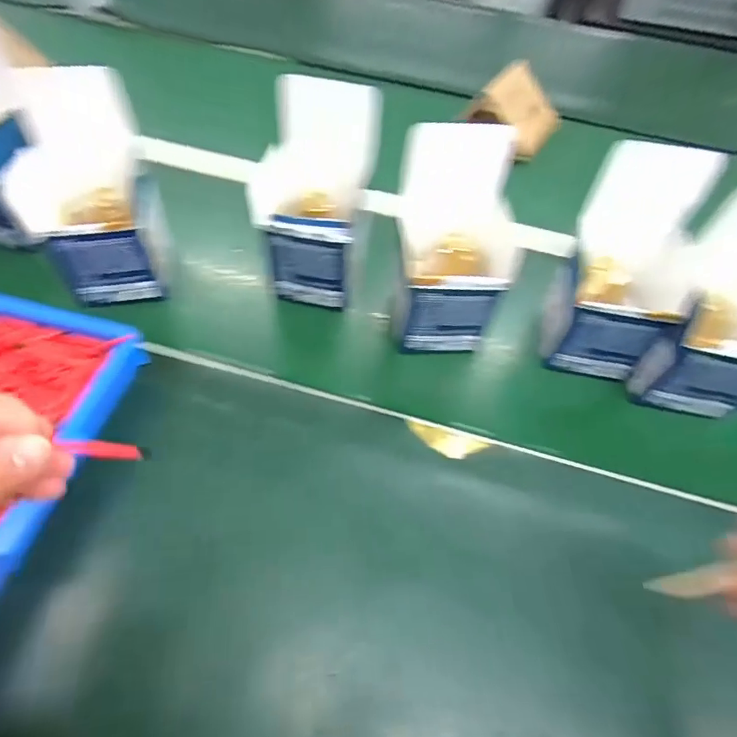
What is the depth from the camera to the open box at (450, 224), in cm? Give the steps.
Edge pixels: (463, 123), (455, 352)
Physical size parallel to the image plane ≈ 21.2 cm
Size in the image = √((463 - 455)² + (352 - 123)²) = 229 px
Focal length ≈ 500 px
Depth = focal length · physical size / size in the image = 500 · 21.2 / 229 = 46.3 cm
